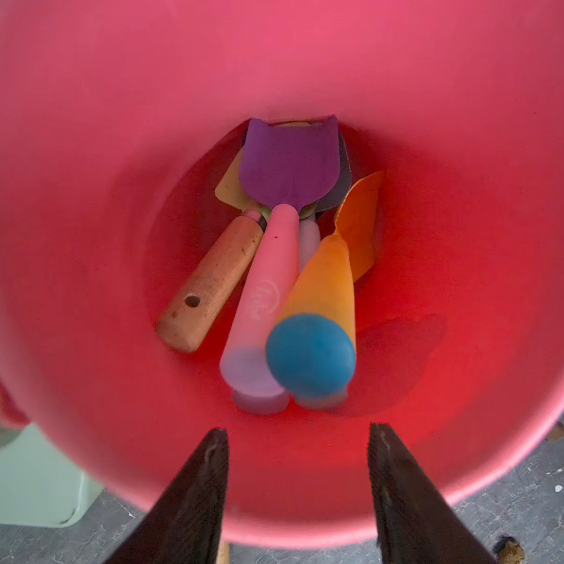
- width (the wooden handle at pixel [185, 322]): 0.8 inches
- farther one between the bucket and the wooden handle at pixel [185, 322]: the wooden handle
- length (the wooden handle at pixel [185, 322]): 3.2 inches
